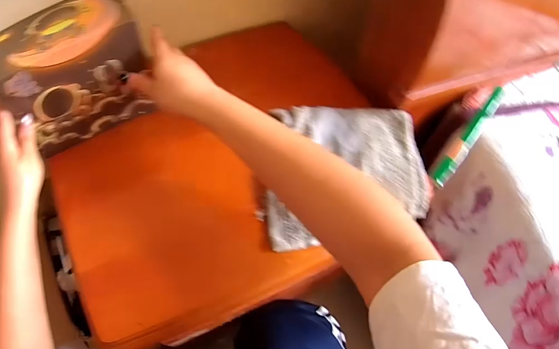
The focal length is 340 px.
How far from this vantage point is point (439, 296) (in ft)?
0.640

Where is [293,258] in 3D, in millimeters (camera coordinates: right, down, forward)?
(16, 85, 343)

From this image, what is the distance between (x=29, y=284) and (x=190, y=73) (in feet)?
0.881

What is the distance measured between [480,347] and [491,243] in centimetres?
35.3

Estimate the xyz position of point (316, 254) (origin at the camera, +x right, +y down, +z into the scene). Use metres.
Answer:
(0.041, 0.084, 0.356)

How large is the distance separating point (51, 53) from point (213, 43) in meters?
0.282

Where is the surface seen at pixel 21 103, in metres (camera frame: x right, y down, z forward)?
(-0.276, -0.094, 0.292)

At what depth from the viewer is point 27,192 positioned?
284mm

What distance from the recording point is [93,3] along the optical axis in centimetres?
32.6

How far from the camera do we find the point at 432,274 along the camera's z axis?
0.210m

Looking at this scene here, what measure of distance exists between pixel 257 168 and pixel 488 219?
15.26 inches

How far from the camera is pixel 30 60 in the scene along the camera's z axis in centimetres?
26.8

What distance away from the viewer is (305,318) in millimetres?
431

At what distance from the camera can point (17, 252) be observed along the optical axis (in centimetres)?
25.7

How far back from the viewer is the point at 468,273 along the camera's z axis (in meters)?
0.474

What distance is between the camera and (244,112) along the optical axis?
11.52 inches

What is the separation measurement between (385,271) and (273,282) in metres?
0.133
